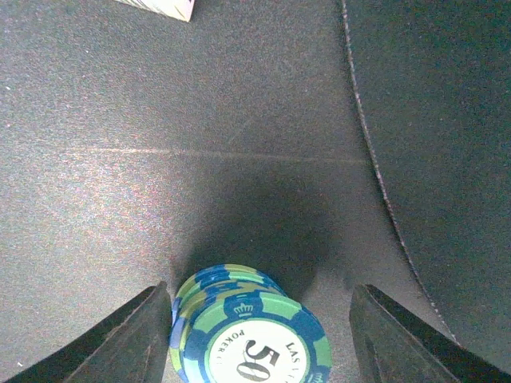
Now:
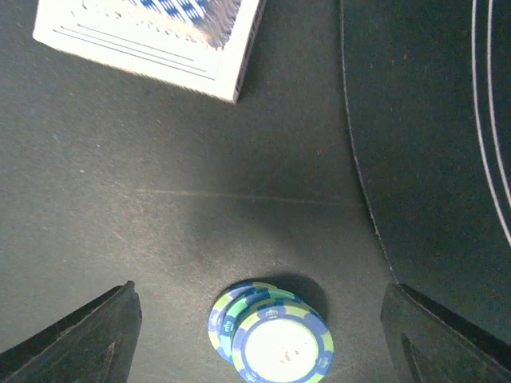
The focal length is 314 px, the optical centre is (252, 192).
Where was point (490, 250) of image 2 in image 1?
out of view
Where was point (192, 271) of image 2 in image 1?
[147, 252]
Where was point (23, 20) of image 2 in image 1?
out of view
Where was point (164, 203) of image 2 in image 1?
[105, 164]
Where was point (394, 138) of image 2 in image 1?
[411, 66]
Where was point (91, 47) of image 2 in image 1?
out of view
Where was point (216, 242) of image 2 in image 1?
[176, 214]
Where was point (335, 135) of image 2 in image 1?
[330, 64]
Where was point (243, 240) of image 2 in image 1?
[211, 211]
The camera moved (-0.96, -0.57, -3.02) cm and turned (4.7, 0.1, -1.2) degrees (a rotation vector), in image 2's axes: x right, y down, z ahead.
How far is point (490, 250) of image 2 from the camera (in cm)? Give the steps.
In image 1: out of view, so can't triangulate
Depth ≈ 12.2 cm
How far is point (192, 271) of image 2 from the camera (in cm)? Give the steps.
In image 1: (147, 252)
Lens distortion: small
Without the rotation = (147, 252) rotated by (-4.7, -0.1, 1.2) degrees = (143, 277)
Parallax in x = 143 - 192 = -49 px
Pixels from centre = 143 - 252 = -109 px
Depth = (focal length × move right - pixels from centre × move ahead) / parallax = (314 × (-0.96) - (-109) × (-3.02)) / (-49) = (-301.44 - 329.18) / (-49) = -630.62 / (-49) = 12.9 cm
